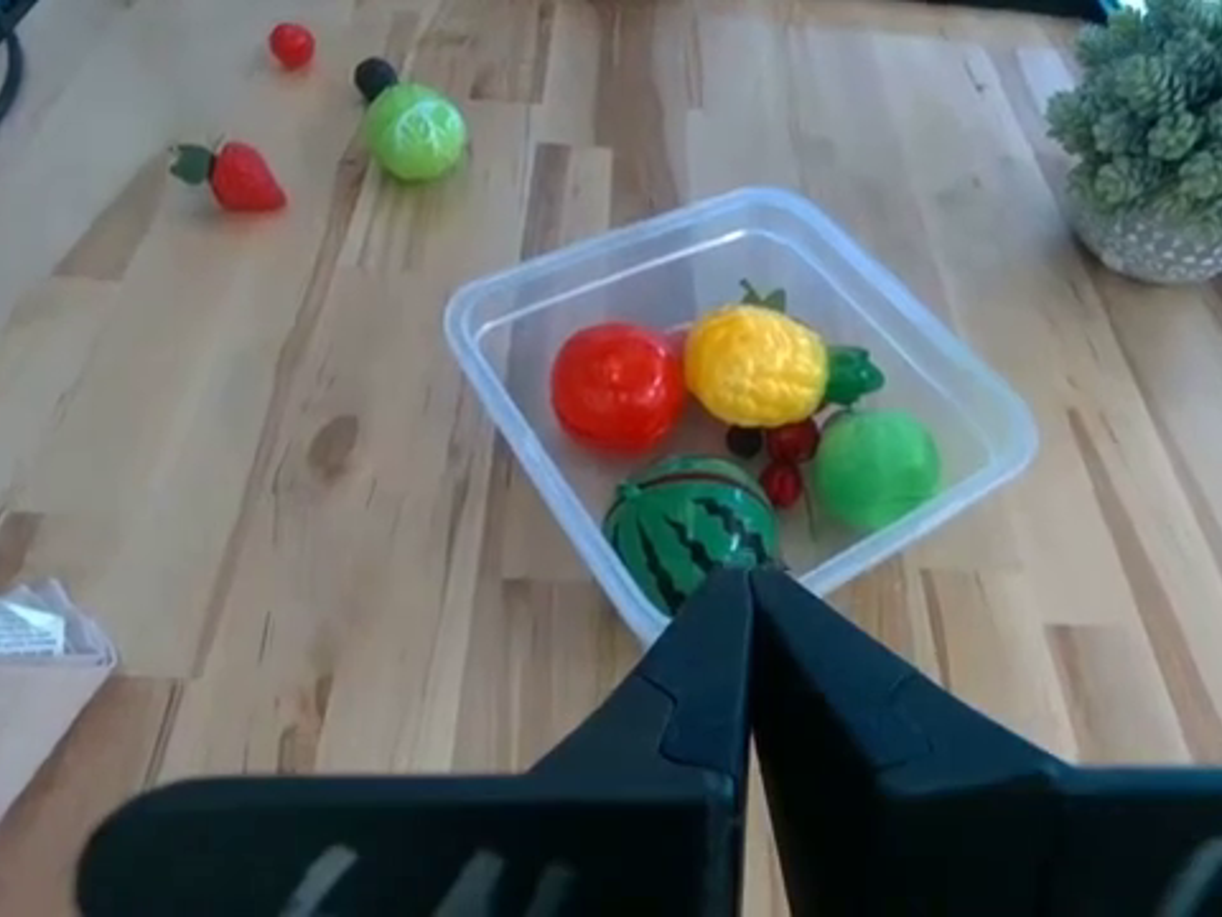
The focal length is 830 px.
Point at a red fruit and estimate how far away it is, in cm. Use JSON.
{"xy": [230, 166], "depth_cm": 42.6}
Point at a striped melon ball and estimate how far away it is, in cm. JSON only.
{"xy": [693, 513], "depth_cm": 28.0}
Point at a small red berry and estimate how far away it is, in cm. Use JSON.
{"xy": [795, 436], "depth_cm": 35.9}
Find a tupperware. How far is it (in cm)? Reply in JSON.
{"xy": [653, 271], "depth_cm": 37.5}
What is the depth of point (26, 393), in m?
0.359
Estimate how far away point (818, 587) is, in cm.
27.0
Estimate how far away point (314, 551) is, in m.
0.328
